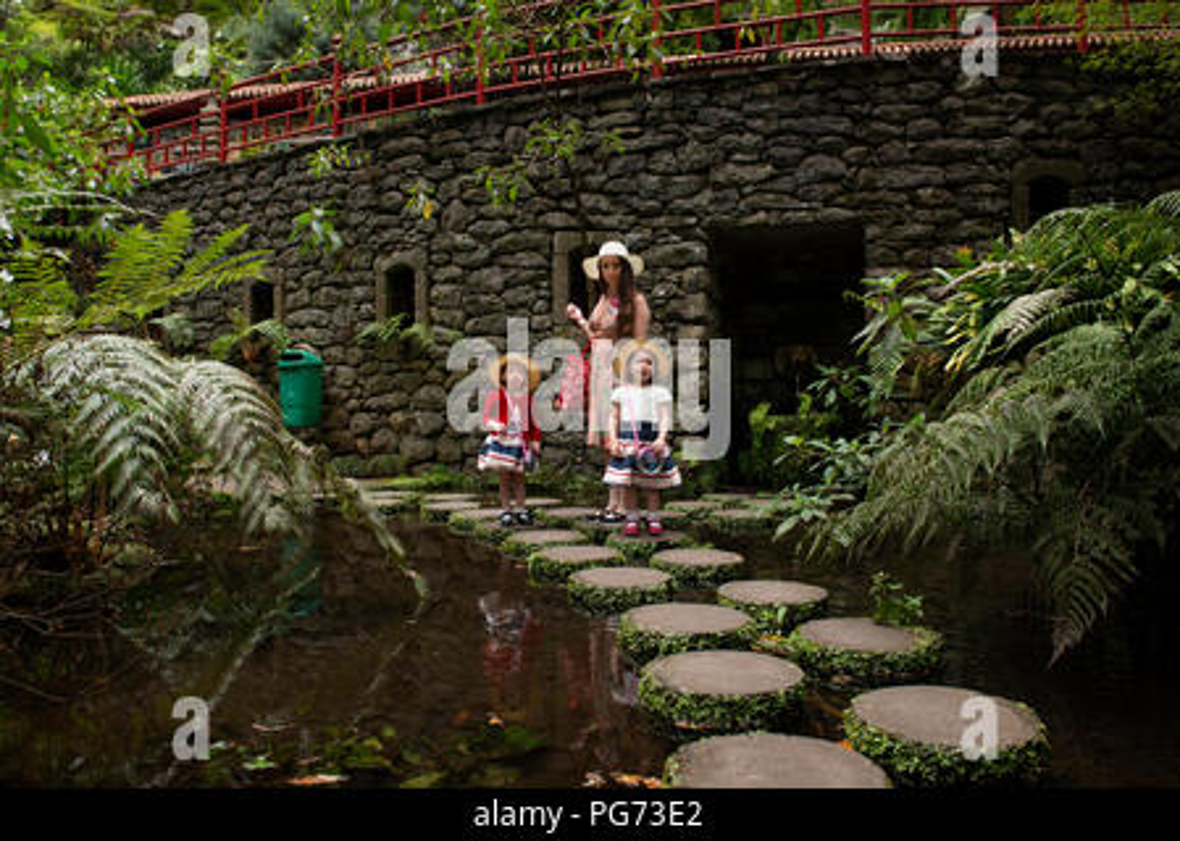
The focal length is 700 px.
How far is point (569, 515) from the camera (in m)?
4.564
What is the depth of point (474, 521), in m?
4.602
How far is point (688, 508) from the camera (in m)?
5.066
